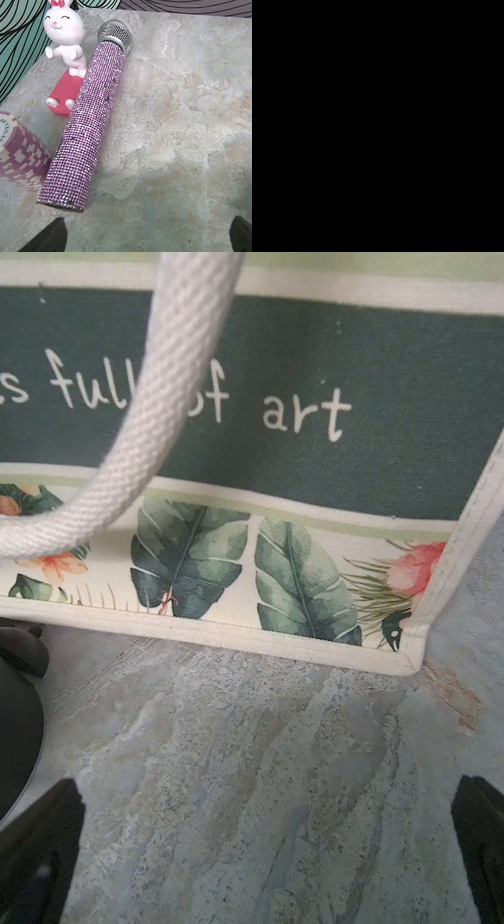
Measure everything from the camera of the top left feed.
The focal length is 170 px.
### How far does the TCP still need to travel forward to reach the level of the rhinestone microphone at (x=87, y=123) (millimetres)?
90mm

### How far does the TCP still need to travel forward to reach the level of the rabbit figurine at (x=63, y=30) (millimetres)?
149mm

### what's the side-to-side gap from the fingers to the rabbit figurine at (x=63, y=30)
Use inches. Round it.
left by 4in

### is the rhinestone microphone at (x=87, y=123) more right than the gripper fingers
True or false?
false

